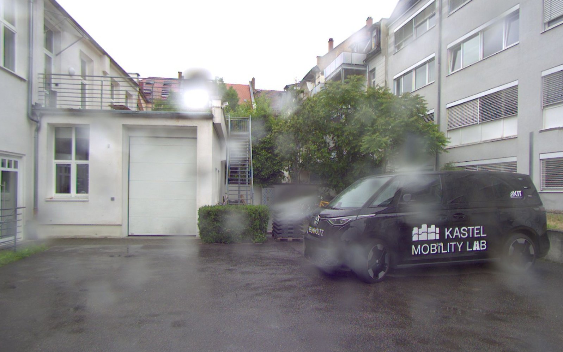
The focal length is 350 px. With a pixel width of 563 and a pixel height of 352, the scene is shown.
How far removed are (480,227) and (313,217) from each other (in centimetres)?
304

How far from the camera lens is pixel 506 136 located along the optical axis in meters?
15.4

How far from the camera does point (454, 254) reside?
21.1ft

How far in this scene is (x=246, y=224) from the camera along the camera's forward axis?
32.1 feet

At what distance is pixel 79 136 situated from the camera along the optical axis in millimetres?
11757

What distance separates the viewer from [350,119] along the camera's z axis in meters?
17.8

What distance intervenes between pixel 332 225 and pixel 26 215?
33.3ft

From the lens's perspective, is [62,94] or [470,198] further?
[62,94]

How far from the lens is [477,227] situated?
6.41 meters

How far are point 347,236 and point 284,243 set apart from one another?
4544 millimetres

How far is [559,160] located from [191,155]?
1344 cm

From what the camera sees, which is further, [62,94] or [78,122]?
[62,94]

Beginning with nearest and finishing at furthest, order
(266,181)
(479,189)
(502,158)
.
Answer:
(479,189)
(502,158)
(266,181)

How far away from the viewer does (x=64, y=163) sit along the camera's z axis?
38.9ft

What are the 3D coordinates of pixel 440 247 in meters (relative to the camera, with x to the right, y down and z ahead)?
(2.81, 1.23, 6.25)

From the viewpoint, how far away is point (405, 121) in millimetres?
18321

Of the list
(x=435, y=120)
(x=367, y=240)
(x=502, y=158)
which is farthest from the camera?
(x=435, y=120)

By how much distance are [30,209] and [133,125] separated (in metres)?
4.14

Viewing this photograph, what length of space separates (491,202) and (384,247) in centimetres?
226

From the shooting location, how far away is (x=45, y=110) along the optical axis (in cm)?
1097

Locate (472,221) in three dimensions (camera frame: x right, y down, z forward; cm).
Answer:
(344, 80, 640)

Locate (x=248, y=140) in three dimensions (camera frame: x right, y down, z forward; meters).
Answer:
(-2.23, -2.30, 23.43)
